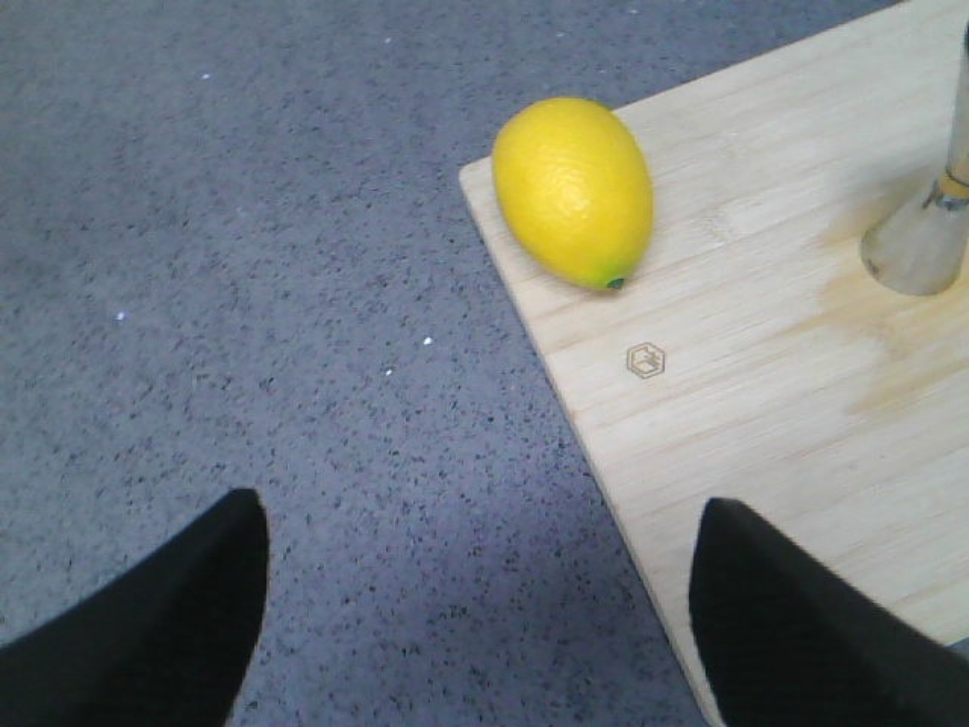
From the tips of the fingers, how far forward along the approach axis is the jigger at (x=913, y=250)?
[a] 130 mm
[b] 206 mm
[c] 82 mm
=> [b] 206 mm
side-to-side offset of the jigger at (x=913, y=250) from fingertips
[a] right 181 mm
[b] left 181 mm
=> [a] right 181 mm
